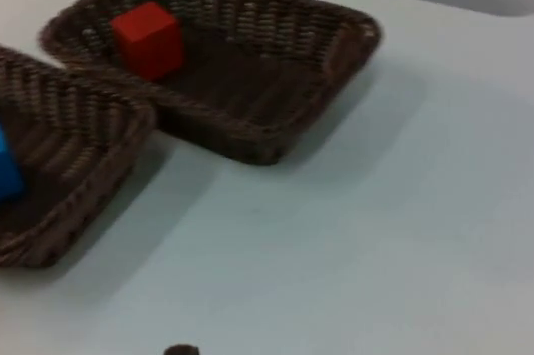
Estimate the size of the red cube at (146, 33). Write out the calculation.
Real span ≈ 6.9 cm
Edges: (134, 8), (167, 73)
Span in the image = sqrt((167 - 134)^2 + (73 - 8)^2) = 73 px
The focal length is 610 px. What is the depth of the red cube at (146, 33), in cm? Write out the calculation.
Distance = focal length * real span / span in the image = 610 * 6.9 / 73 = 57.7 cm
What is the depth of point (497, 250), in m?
0.470
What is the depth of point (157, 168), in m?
0.554
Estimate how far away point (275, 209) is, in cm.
51.2
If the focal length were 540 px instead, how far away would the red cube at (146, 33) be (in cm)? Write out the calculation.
Distance = focal length * real span / span in the image = 540 * 6.9 / 73 = 51.0 cm
